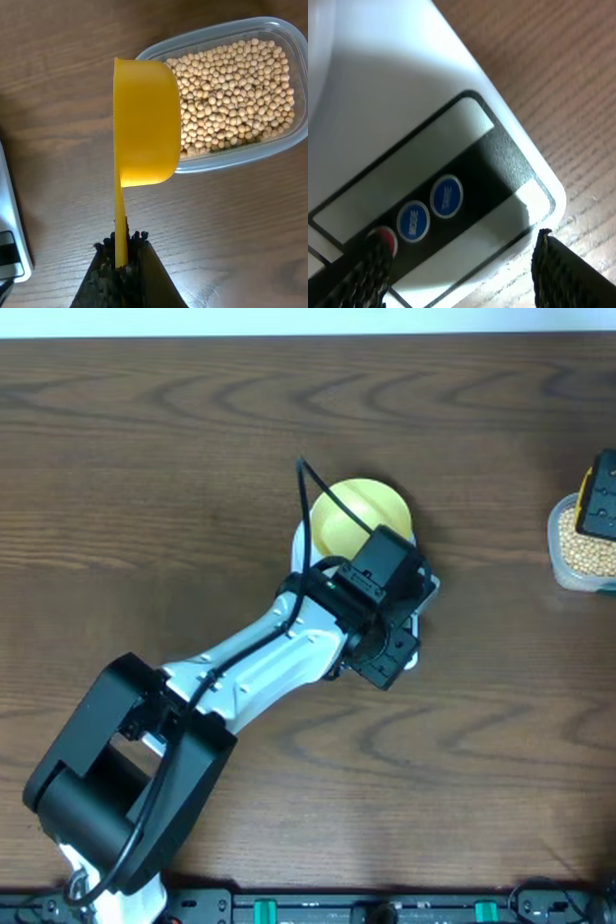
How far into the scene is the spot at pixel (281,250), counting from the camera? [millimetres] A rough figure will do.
357 millimeters
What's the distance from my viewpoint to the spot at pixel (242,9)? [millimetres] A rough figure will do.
353 millimeters
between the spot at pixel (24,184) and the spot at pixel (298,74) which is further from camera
the spot at pixel (24,184)
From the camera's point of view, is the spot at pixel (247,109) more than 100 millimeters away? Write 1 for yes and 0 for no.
1
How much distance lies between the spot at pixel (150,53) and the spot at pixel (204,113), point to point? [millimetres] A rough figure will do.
73 millimeters
